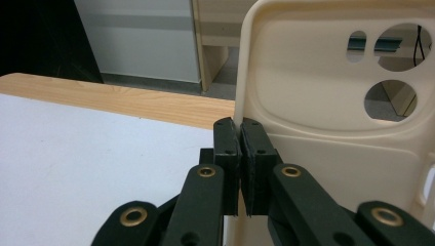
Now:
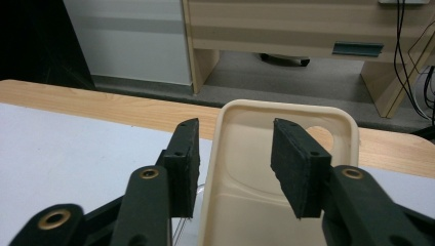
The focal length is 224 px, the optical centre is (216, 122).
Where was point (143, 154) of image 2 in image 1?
[151, 147]
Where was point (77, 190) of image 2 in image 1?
[80, 184]
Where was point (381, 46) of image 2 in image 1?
[399, 41]
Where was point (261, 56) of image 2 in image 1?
hidden
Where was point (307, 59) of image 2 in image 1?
hidden
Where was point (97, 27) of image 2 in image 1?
[107, 24]
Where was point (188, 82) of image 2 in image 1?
[196, 80]
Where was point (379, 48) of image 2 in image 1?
[397, 43]
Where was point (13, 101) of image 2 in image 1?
[20, 94]
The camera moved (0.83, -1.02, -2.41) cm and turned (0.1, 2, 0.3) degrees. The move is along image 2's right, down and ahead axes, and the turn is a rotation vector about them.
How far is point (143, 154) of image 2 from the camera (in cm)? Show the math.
Same point in image 1: (151, 147)
Lens distortion: small
With the camera's turn undone = (151, 147) rotated by (-0.1, -2, -0.3) degrees = (143, 148)
Parallax in y = 148 - 154 = -6 px, too small to triangulate
Estimated depth ≈ 26.8 cm
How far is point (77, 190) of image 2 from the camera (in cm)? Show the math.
Same point in image 1: (80, 184)
Lens distortion: small
With the camera's turn undone = (80, 184) rotated by (-0.1, -2, -0.3) degrees = (69, 187)
Parallax in x = 69 - 77 = -8 px, too small to triangulate
Estimated depth ≈ 23.0 cm
